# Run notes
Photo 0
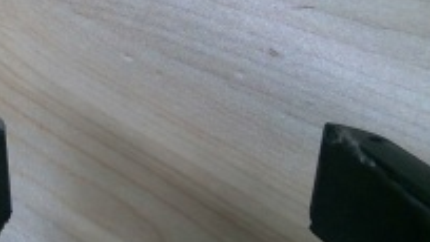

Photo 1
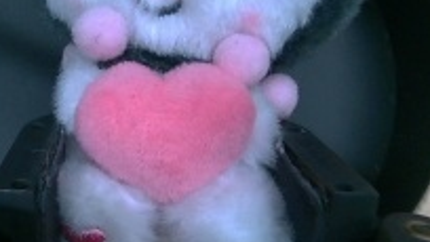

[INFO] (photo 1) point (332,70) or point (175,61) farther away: point (332,70)
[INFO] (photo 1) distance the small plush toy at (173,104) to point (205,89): 0.5 centimeters
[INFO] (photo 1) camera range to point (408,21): 16.5 centimeters
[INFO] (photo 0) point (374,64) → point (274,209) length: 4.9 centimeters
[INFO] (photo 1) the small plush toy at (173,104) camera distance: 6.4 centimeters
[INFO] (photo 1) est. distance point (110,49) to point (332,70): 11.5 centimeters
